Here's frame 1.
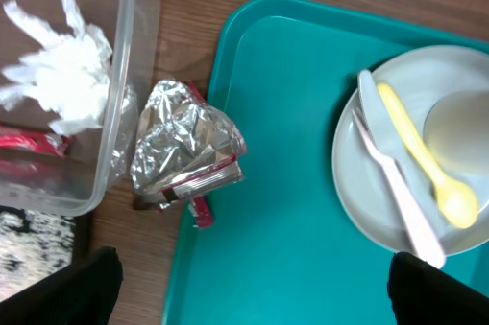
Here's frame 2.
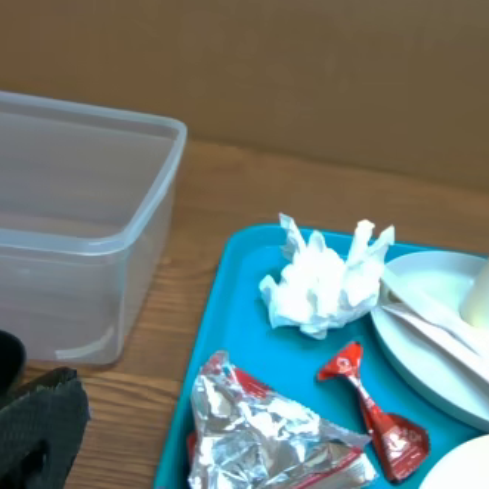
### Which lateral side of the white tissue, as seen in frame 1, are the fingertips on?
Right.

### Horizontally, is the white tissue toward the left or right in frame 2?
Right.

